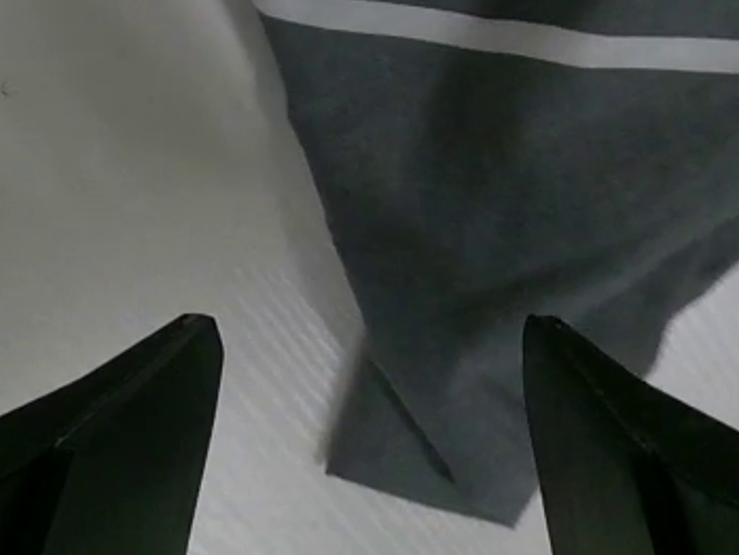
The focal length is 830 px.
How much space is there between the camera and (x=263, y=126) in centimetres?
17.7

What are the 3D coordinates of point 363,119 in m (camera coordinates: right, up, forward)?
(-0.001, 0.032, 0.165)

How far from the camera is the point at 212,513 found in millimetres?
208

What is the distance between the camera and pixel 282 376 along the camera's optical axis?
0.198 metres

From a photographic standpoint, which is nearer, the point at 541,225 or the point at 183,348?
the point at 183,348

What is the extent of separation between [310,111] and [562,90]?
4.9 centimetres

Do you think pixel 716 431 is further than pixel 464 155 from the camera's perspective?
No

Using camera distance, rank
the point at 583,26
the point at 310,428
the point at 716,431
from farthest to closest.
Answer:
the point at 310,428, the point at 583,26, the point at 716,431

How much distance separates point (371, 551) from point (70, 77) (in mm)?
140

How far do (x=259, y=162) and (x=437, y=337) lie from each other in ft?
0.178

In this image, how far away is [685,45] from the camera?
0.153 metres

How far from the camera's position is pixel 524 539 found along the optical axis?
23.2cm

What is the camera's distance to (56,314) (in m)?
0.182

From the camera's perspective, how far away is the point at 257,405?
7.87 inches

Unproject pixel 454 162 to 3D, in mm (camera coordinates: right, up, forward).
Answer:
(17, 24, 168)

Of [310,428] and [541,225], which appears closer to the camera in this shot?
[541,225]

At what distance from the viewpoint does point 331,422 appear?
206 mm

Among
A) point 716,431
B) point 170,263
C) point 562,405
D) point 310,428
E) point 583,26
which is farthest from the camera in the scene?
point 310,428

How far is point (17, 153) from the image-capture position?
16.9cm

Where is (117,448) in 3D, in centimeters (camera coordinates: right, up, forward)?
(-2.9, -2.0, 9.8)

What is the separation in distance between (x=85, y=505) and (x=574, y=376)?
6.1cm

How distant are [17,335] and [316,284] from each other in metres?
0.066

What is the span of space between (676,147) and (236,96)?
0.091 metres
